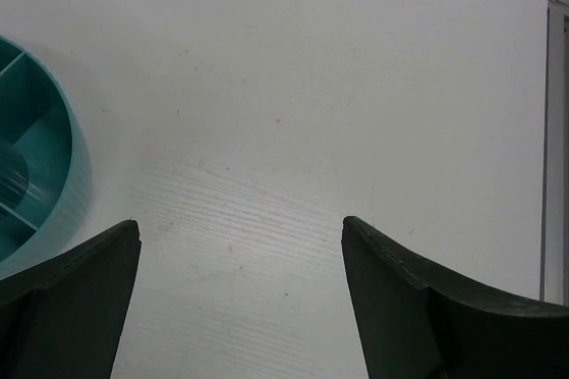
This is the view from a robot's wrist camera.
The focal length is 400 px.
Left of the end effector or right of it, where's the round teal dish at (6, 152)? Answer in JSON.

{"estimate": "left"}

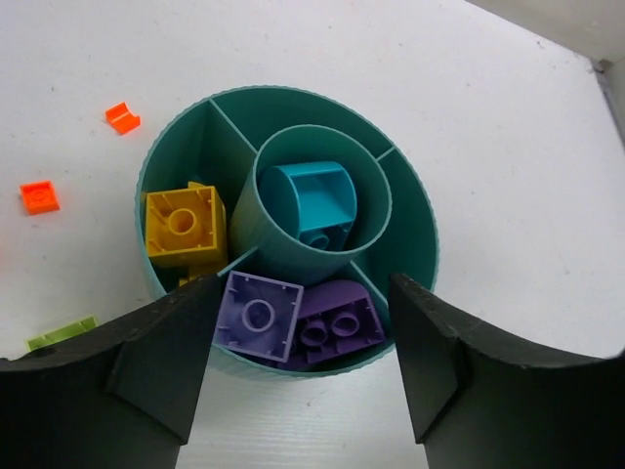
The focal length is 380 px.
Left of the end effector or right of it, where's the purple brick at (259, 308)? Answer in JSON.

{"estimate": "left"}

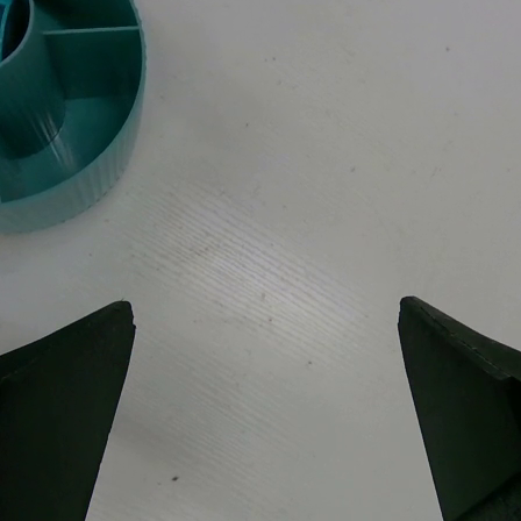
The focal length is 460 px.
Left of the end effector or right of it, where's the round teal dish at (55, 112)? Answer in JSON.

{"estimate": "left"}

